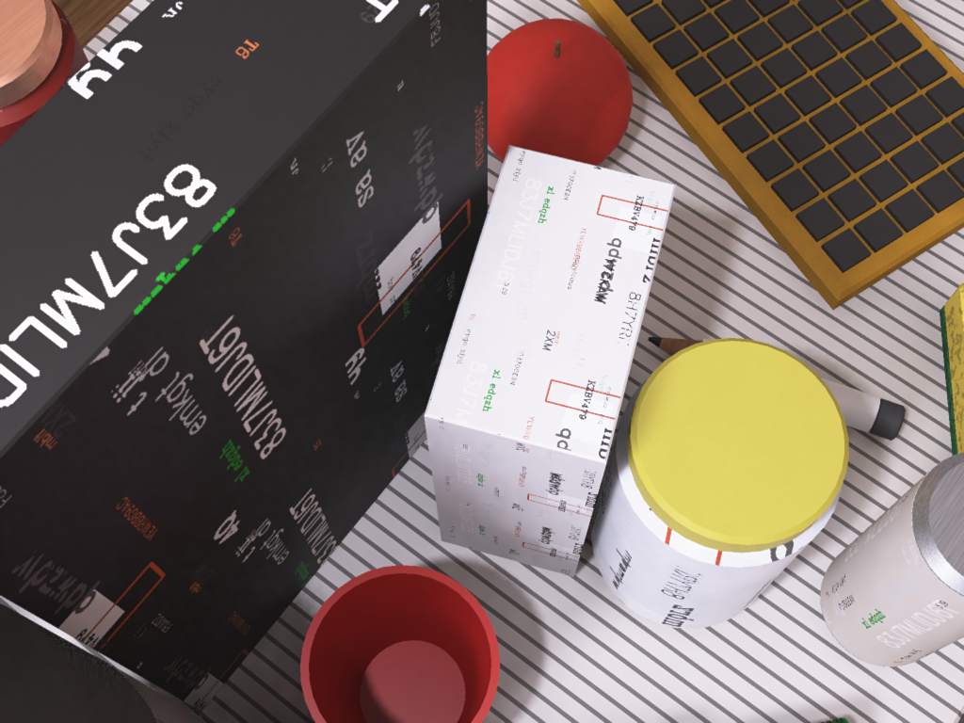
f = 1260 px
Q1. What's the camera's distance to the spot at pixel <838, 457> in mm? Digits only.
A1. 417

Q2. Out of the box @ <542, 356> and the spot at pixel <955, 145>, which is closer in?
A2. box @ <542, 356>

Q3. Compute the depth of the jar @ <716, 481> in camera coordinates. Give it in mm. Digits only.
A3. 414

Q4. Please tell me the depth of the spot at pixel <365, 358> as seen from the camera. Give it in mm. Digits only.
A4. 430

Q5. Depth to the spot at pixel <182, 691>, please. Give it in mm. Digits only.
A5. 481

